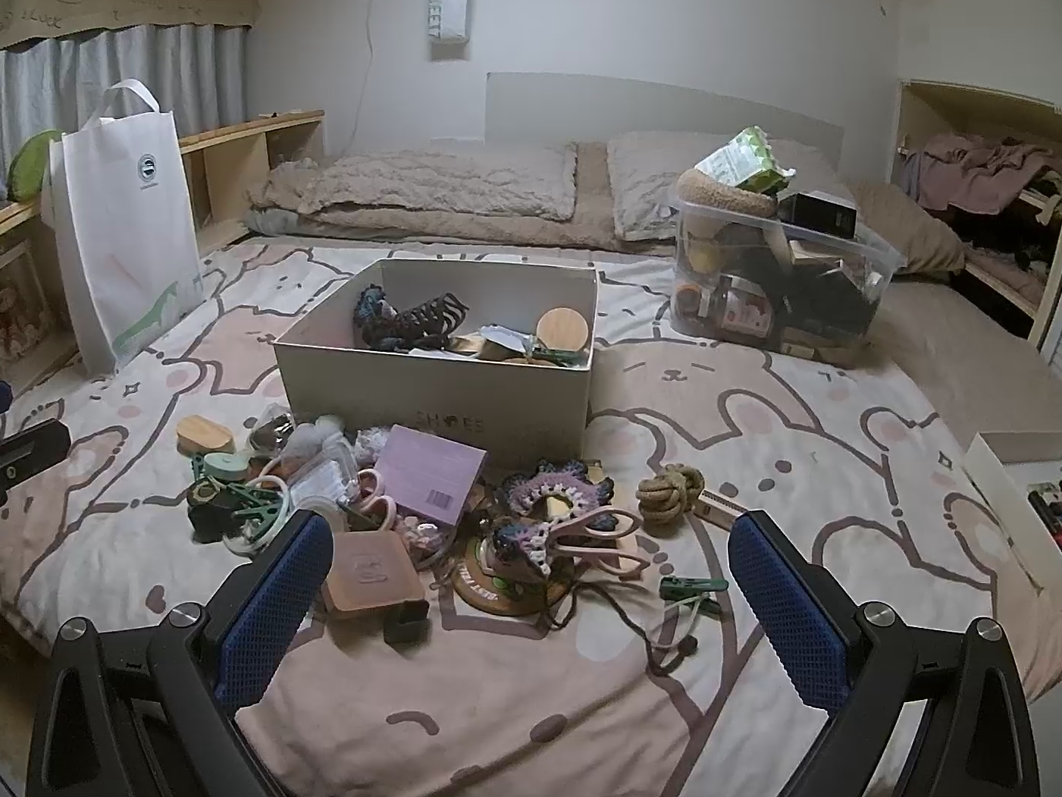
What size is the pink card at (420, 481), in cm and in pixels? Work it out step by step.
Real size ~ 6.6 cm
Endpoints: (409, 510), (440, 436)
Apparent size = sqrt((440 - 409)**2 + (510 - 436)**2) = 80 px
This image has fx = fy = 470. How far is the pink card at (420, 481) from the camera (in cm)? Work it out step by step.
Depth = focal length * real size / apparent size = 470 * 6.6 / 80 = 38.8 cm
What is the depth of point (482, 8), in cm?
108.4
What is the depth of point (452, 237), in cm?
104.0
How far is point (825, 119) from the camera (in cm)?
114.7
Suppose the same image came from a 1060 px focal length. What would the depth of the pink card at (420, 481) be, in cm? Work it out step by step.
Depth = focal length * real size / apparent size = 1060 * 6.6 / 80 = 87.5 cm
